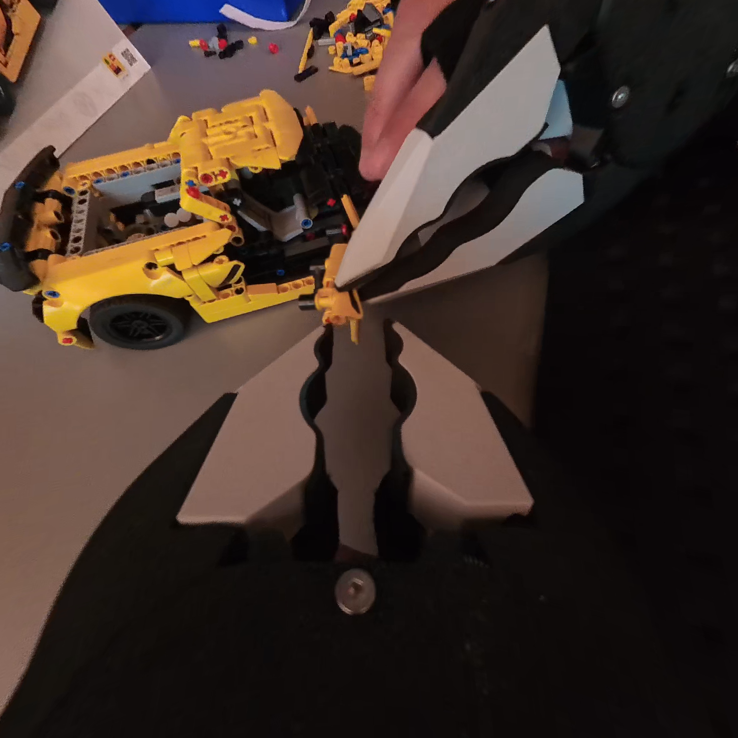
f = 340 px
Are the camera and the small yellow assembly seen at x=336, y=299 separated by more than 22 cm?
No

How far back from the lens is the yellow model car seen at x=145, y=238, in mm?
164 mm

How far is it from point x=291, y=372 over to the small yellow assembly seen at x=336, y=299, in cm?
5.3 cm

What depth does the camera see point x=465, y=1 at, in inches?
4.0 in

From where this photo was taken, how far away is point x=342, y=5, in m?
0.376 m

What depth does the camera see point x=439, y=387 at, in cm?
9.7 cm

